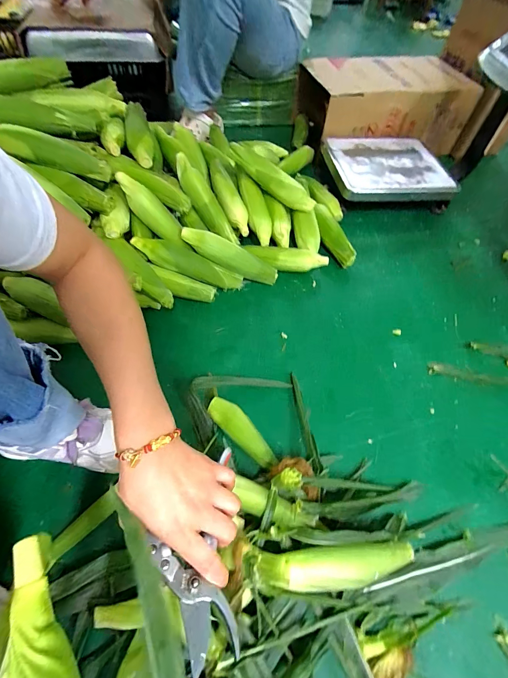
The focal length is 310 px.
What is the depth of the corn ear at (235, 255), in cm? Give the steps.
Opposite edges: (181, 232), (276, 279)
True size ~ 23.9 cm
Size in pixels = sqrt((276 - 181)**2 + (279 - 232)**2) = 106 px
Depth = focal length * true size / size in pixels = 310 * 23.9 / 106 = 69.9 cm
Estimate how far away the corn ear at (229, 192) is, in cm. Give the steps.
Opposite edges: (210, 161), (247, 235)
True size ~ 20.0 cm
Size in pixels = sqrt((247 - 210)**2 + (235 - 161)**2) = 83 px
Depth = focal length * true size / size in pixels = 310 * 20.0 / 83 = 74.7 cm
